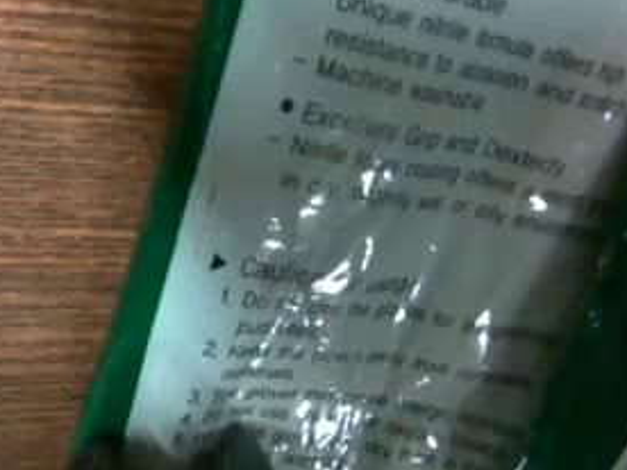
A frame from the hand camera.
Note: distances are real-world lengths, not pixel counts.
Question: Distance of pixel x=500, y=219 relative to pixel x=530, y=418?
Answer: Around 1.2 inches, point to point.

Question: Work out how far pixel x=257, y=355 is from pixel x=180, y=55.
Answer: About 1.4 inches.

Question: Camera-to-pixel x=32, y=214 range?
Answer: Roughly 3.2 inches from the viewpoint.

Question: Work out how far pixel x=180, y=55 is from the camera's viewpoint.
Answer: Pixel x=180, y=55 sits about 3.3 inches away.

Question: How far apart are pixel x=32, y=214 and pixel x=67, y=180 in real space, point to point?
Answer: 0.2 inches or so.

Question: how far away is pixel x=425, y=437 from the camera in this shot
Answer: Close to 4.0 inches.

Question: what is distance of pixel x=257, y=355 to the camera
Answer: Looks like 3.5 inches.

